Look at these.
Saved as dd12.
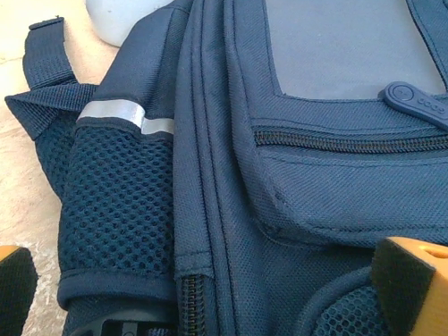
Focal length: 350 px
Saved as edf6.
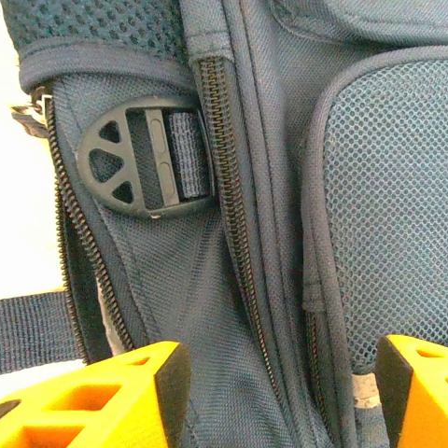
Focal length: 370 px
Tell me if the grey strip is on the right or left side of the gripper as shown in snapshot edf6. left
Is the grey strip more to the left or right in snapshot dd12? left
